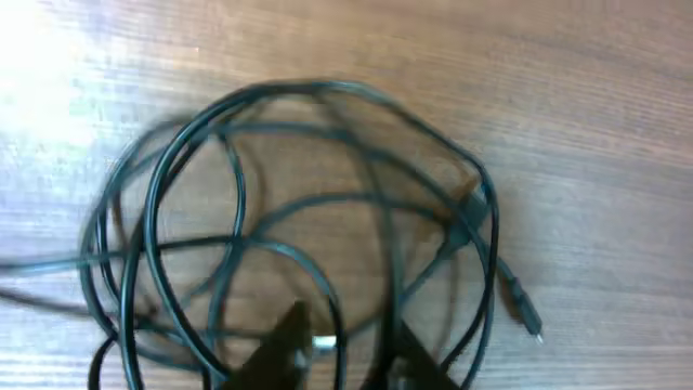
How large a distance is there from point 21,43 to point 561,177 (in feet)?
0.878

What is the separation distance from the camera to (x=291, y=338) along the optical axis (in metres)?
0.071

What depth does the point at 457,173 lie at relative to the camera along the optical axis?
188 millimetres

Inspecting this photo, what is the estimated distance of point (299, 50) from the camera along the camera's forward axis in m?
0.164

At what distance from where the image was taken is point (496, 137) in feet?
0.626

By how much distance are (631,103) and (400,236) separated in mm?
166

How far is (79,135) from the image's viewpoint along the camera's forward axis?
0.146m

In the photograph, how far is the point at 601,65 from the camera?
20.2 cm

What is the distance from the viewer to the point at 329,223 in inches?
6.87

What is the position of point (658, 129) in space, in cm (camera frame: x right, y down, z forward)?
(19.4, -4.1, 21.6)

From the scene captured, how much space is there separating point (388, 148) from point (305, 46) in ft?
0.206

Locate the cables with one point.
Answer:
[326, 218]

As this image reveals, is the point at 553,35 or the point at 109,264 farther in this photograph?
the point at 553,35

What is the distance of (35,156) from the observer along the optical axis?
143 mm

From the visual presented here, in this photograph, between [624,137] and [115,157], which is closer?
[115,157]

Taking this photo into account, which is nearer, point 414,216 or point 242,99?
point 242,99

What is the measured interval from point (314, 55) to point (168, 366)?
0.162 meters

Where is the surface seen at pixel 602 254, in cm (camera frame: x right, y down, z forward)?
(15.8, 3.6, 21.5)
